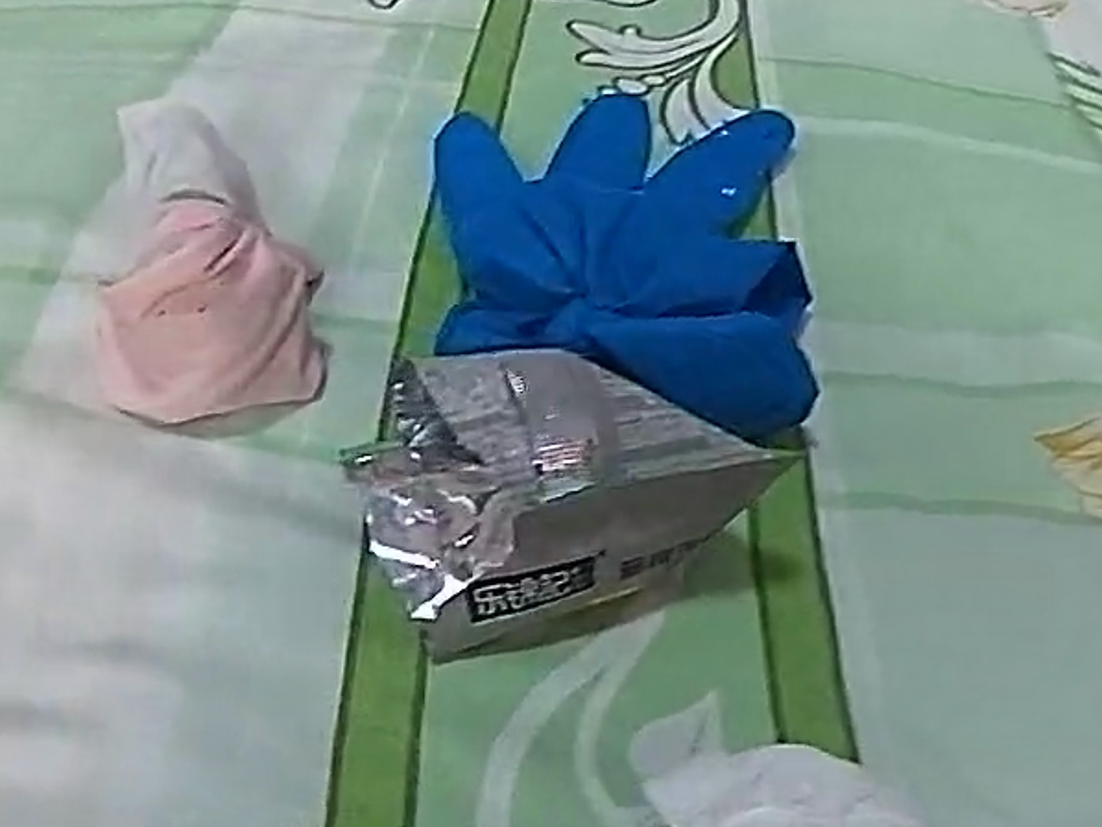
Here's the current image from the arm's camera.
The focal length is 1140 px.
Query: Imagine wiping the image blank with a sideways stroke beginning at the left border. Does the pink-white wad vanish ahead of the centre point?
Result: yes
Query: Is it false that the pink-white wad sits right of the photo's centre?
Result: yes
